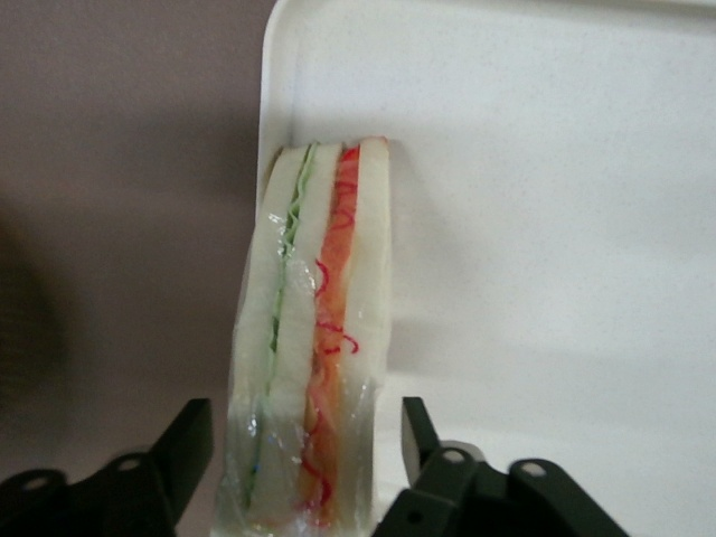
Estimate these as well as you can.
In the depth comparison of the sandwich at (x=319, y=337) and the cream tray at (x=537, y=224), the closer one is the sandwich.
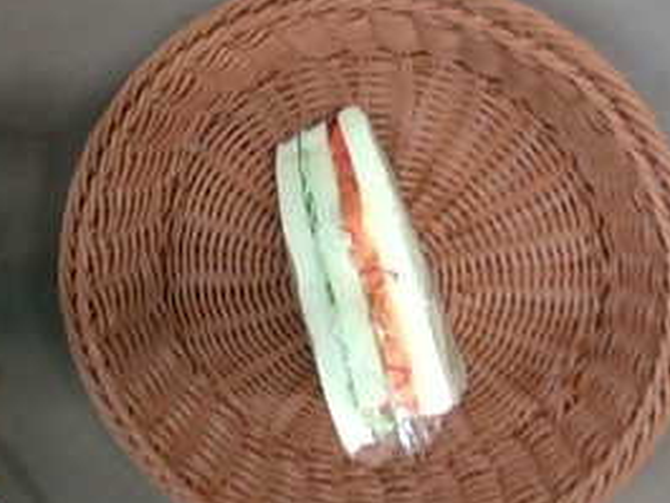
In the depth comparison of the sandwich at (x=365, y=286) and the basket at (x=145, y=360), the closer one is the sandwich.
